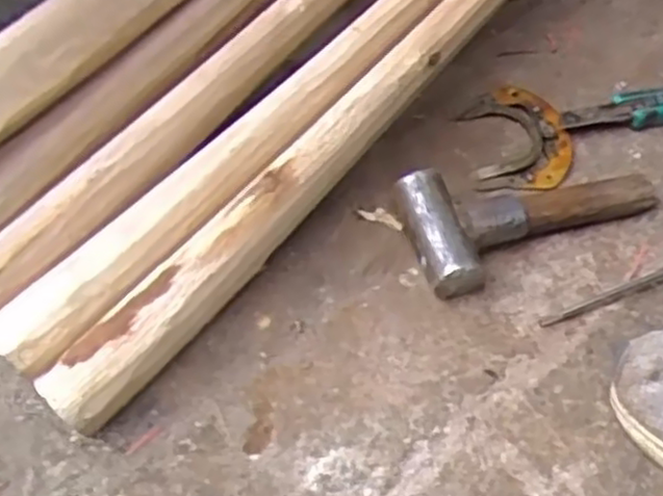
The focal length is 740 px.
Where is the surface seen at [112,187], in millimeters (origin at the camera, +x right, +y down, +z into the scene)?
(-151, -42, 517)

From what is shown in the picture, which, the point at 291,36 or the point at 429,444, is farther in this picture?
the point at 291,36

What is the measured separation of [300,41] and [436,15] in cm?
10.8

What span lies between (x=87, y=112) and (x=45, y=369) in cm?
18.8

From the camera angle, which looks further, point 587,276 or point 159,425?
point 587,276

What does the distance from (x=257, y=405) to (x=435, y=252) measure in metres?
0.160

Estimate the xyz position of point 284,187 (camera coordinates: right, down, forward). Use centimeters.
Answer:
(-3.2, -4.1, 50.7)

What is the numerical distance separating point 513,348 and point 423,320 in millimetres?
66

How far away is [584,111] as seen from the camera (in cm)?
62.2

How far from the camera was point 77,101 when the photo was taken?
536mm

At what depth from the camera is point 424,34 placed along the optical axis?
0.561 m

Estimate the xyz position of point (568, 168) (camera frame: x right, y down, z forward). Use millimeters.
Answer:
(193, -64, 604)

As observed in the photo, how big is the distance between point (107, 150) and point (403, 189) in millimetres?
213

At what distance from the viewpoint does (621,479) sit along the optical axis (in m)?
0.471

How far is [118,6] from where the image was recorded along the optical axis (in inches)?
21.12

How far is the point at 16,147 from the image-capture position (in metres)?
0.517

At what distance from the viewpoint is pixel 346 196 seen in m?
0.585

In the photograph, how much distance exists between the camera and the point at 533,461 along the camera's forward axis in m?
0.477

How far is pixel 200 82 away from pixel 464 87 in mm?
237

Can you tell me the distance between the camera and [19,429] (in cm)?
48.1

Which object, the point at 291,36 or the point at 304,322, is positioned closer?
the point at 304,322
